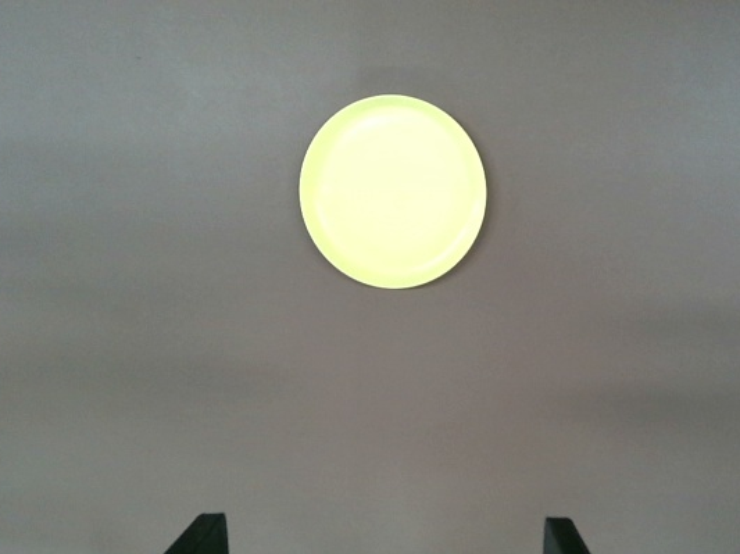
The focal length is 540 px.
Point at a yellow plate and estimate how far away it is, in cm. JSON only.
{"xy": [390, 174], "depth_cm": 53.6}
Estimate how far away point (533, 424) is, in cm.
60.1
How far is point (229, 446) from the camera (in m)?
0.64
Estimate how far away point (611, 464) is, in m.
0.61
